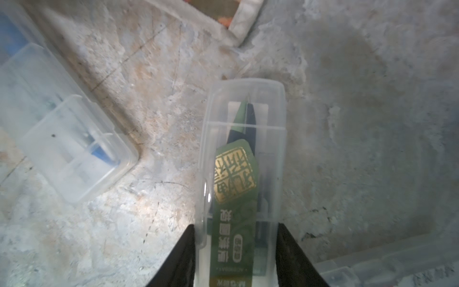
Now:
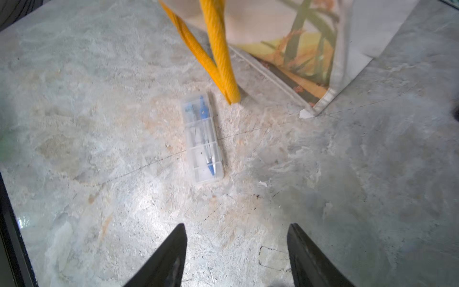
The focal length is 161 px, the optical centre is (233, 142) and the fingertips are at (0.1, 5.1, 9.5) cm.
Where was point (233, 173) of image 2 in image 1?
[156, 140]
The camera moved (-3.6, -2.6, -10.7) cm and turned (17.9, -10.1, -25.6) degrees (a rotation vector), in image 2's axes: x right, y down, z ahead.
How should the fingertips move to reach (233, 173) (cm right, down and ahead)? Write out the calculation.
Match in image 1: (156, 140)
Lens distortion: small
Corrected for the turn = (156, 140) rotated by (-17.9, 10.1, 25.6) degrees = (184, 162)
Parallax in x = 184 − 233 = -49 px
Pixels from centre = 184 − 233 = -49 px
Depth = (focal length × move right − pixels from centre × move ahead) ÷ parallax = (161 × (-3.6) − (-49) × (-10.7)) ÷ (-49) = (-579.6 − 524.3) ÷ (-49) = -1103.9 ÷ (-49) = 22.5 cm
Right of the camera ≈ 0.1 cm
Down from the camera ≈ 4.1 cm
From the fingertips = (right, down, depth) − fingertips = (0.1, 4.1, 22.5) − (0.1, 5.1, 9.5) = (0.0, -1.0, 13.0) cm
Would the fingertips close on that exact spot? no
